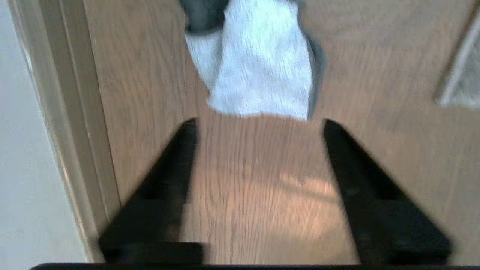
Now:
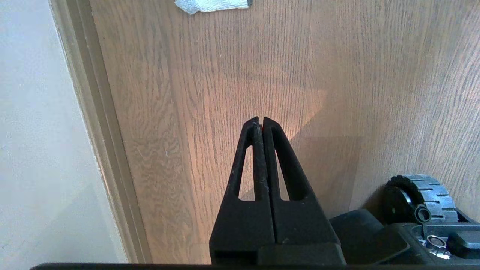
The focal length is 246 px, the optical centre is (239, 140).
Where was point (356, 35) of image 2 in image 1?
[451, 169]
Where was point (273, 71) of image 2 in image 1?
[323, 189]
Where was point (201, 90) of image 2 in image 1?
[225, 193]
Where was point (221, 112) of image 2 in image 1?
[246, 219]
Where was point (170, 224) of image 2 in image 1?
out of view
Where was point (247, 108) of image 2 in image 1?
[280, 221]
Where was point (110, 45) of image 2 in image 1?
[119, 129]
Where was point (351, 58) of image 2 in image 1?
[435, 193]
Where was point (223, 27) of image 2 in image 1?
[267, 130]
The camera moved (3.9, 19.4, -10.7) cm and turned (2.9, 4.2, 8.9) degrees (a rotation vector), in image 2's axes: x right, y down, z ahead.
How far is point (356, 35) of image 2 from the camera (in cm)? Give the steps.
Same point in image 1: (451, 169)
Lens distortion: small
With the camera's turn undone = (451, 169) rotated by (-2.9, -4.2, -8.9) degrees = (425, 149)
Disparity in y = 149 − 35 = 114 px
Pixels from centre = 149 − 140 = 9 px
Depth = (focal length × move down − pixels from centre × move ahead) ÷ disparity = (246 × 19.4 − 9 × (-10.7)) ÷ 114 = (4772.4 − (-96.3)) ÷ 114 = 4868.7 ÷ 114 = 42.7 cm
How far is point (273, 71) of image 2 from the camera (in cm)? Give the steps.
Same point in image 1: (323, 189)
Lens distortion: small
With the camera's turn undone = (323, 189) rotated by (-2.9, -4.2, -8.9) degrees = (311, 189)
Disparity in y = 189 − 71 = 118 px
Pixels from centre = 189 − 140 = 49 px
Depth = (focal length × move down − pixels from centre × move ahead) ÷ disparity = (246 × 19.4 − 49 × (-10.7)) ÷ 118 = (4772.4 − (-524.3)) ÷ 118 = 5296.7 ÷ 118 = 44.9 cm
